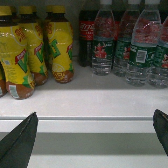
Measured in 3D, the distance from pixel <112, 81> to pixel <136, 118> is 159 millimetres.
A string stretched from pixel <99, 14> to pixel <43, 29> would measure 161 millimetres.
Measured from the camera, pixel <112, 81> is 439 millimetres away.
Measured from the camera, the farther of pixel <109, 8> and pixel <128, 123> is pixel <109, 8>.
The scene depth at pixel <99, 14> is 399 millimetres.
Relative to the camera, pixel <43, 29> sits at a depth of 365 millimetres.
Taking depth into account, pixel <109, 8> and pixel <140, 40> are 132 millimetres apart.
Weighing pixel <140, 40> against pixel <136, 118> for camera distance, the nearer is pixel <136, 118>.
